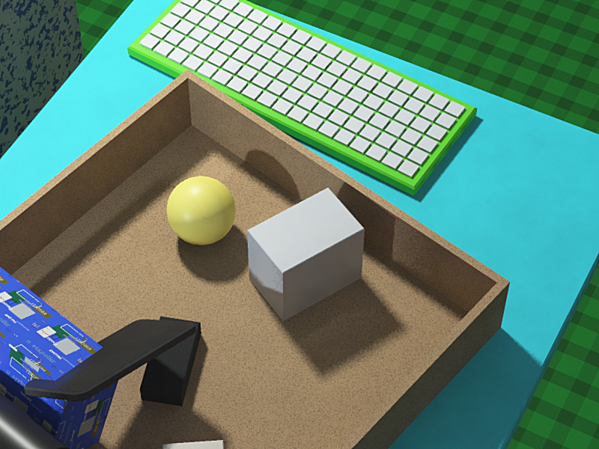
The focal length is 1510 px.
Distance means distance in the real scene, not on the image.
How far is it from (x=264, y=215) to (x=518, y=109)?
30.2 centimetres

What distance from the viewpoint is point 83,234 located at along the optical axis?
1483mm

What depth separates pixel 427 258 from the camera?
4.654 feet

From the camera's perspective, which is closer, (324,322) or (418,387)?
(418,387)

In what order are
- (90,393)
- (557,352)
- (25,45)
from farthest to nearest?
(557,352) > (25,45) > (90,393)

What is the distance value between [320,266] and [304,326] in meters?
0.065

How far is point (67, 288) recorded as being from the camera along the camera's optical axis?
144.4cm

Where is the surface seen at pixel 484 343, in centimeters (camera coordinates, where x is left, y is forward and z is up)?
(-17.3, 140.9, -11.2)

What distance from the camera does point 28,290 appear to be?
4.408ft

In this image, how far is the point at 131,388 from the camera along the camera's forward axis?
4.519ft

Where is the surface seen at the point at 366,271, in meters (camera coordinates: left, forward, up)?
(-0.065, 1.458, -0.045)

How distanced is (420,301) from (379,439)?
0.176 meters

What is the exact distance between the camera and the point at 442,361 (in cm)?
132.9

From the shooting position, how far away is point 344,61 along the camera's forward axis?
5.269 ft

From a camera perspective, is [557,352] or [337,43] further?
[557,352]

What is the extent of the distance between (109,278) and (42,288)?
0.212ft

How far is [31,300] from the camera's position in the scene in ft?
4.372
